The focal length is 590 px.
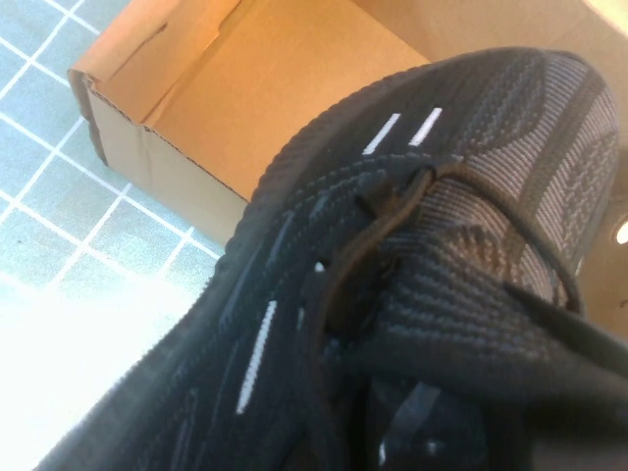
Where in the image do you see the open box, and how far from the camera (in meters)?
[196, 108], 0.413 meters

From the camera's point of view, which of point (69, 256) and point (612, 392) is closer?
point (612, 392)

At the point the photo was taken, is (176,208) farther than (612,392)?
Yes

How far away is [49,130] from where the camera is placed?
384 millimetres

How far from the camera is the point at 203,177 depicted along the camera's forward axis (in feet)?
0.981

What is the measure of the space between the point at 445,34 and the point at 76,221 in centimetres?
28.1

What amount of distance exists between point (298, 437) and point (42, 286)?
0.288m

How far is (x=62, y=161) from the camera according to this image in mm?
382

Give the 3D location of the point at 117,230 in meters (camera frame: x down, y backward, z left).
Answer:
(-0.011, -0.382, 0.124)

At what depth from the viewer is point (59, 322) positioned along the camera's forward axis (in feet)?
1.194

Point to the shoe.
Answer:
(411, 246)

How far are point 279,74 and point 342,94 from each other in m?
0.049

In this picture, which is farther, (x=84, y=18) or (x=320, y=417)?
(x=84, y=18)

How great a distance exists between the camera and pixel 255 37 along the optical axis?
1.420ft

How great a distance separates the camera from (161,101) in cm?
40.4

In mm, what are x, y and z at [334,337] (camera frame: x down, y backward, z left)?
(20, -136, -5)

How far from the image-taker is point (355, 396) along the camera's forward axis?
131 millimetres

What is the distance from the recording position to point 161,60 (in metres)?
0.354

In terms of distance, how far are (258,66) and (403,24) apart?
111 millimetres
